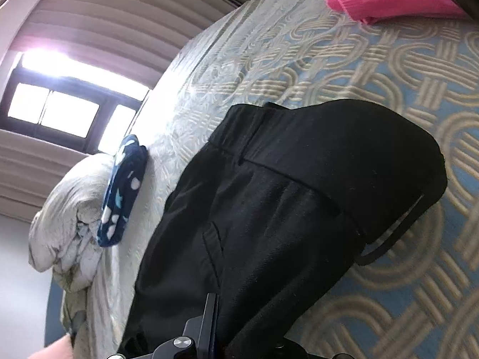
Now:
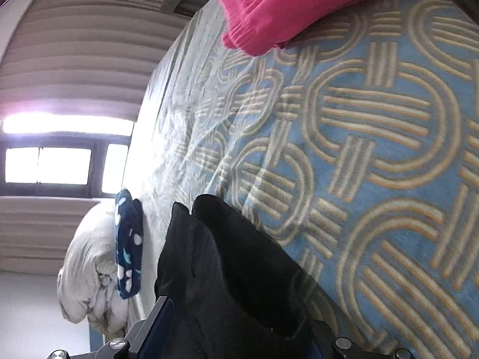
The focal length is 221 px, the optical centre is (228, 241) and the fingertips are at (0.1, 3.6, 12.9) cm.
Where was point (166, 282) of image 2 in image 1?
[193, 186]
